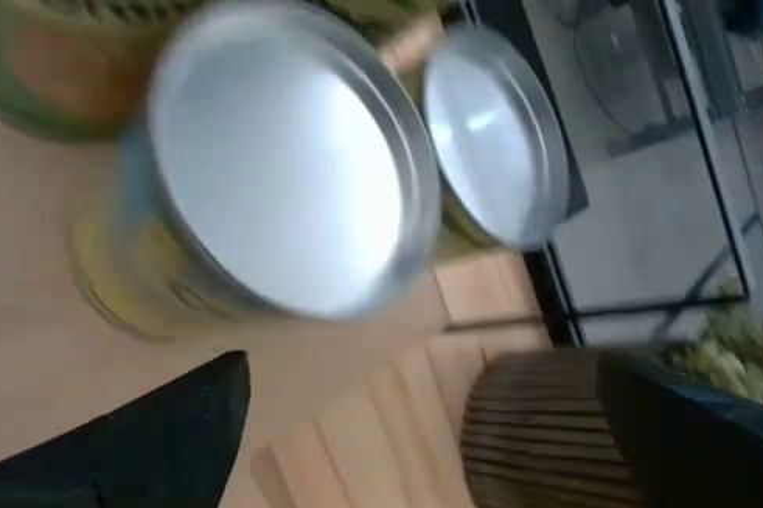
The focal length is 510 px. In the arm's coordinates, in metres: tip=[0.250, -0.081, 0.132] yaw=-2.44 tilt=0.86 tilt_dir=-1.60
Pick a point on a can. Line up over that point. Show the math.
Can: pixel (47, 59)
Where the gripper would land: (240, 383)
Error right in the image ≈ -0.077 m
Error up in the image ≈ 0.074 m
Image right, in the arm's axes = (cos(yaw), sin(yaw)) = (cos(-2.44), sin(-2.44)) = (-0.764, -0.645)
Image up, in the arm's axes = (-sin(yaw), cos(yaw)) = (0.645, -0.764)
Move = error right · image right + error up · image up = -0.077 · (-0.764, -0.645) + 0.074 · (0.645, -0.764) = (0.107, -0.007) m
Goal = tip + move = (0.250, -0.081) + (0.107, -0.007) = (0.357, -0.088) m
Distance to move = √(0.107² + (-0.007)²) = 0.107 m
Lined up before moving (within 0.02 m)? 0.107 ≥ 0.02, so no
